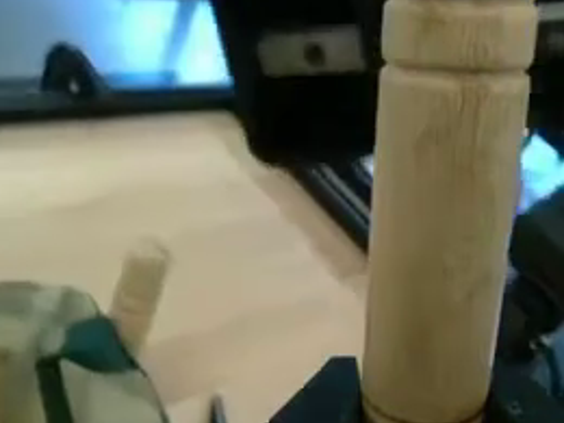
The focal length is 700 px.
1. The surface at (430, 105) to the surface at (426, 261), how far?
approx 0.6 in
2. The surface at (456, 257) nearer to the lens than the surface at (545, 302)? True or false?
true
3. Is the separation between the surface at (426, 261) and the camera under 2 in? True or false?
false
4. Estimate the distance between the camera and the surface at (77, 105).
The surface at (77, 105) sits about 25.0 in away.
